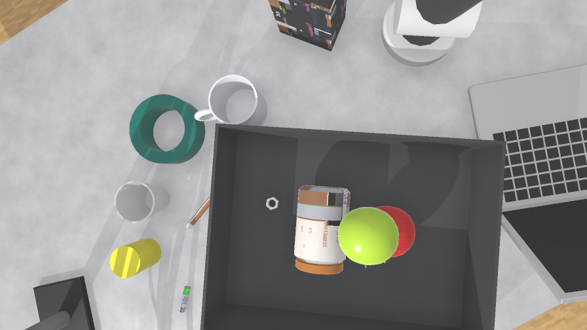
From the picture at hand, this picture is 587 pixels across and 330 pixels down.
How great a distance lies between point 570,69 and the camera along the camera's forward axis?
2.083 ft

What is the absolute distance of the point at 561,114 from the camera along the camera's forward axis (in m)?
0.635

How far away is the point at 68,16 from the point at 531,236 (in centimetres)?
85.2

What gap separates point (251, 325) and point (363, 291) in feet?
0.635

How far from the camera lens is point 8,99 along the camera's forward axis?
0.741 metres

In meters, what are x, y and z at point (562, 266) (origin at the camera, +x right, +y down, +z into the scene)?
(0.346, 0.130, 0.518)

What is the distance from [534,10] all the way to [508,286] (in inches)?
17.66

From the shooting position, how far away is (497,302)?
65.0 cm

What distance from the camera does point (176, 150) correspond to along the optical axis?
658 millimetres

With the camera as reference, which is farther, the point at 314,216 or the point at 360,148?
the point at 360,148

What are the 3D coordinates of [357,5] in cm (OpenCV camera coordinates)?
(10.8, -27.0, 68.2)

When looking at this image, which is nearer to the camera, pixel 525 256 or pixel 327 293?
pixel 525 256

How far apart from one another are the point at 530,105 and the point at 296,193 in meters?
0.401

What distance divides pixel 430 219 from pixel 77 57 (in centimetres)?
68.2

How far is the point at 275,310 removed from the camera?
67.2 centimetres

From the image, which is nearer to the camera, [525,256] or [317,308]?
[525,256]

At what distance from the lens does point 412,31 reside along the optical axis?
1.811 ft

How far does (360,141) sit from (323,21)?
0.203m

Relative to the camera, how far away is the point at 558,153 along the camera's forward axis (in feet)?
2.077

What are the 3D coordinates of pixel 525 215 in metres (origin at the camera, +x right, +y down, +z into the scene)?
(0.354, 0.077, 0.614)

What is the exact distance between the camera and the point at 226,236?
0.665m
